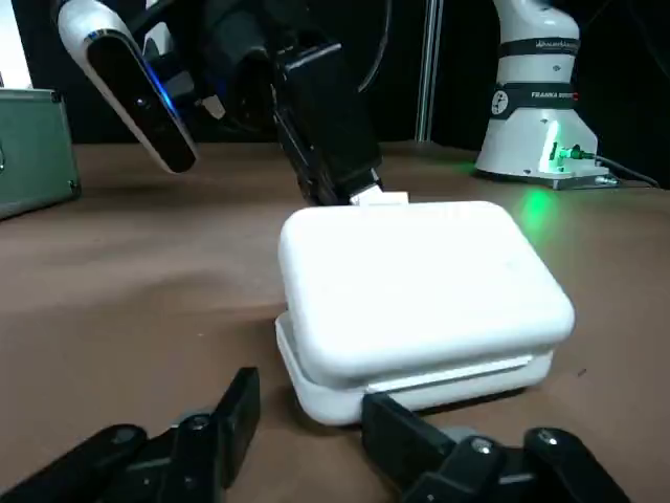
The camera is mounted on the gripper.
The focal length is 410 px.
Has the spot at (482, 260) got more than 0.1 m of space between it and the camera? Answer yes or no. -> Yes.
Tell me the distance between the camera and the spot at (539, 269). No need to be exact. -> 0.16 m.
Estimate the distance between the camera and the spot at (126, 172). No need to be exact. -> 0.67 m.
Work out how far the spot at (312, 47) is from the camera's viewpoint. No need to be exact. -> 0.20 m.
